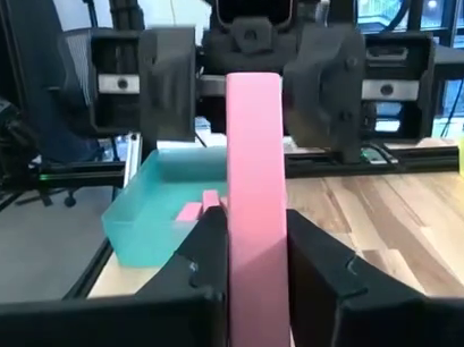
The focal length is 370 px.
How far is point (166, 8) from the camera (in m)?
2.94
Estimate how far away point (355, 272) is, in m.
0.07
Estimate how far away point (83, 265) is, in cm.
190.1
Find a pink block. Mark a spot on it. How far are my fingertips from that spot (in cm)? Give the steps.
Where the fingertips would meet: pixel (267, 223), depth ≈ 10.9 cm
Pink block: pixel (256, 206), depth ≈ 8.9 cm
Forward = object depth - fingertip depth = 8.9 - 10.9 = -2.0 cm
Right of the fingertips ≈ -0.5 cm
Down from the fingertips ≈ -0.7 cm
Straight-line distance = sqrt(forward^2 + right^2 + down^2) = sqrt((-2.0)^2 + (-0.5)^2 + (-0.7)^2) = 2.2 cm
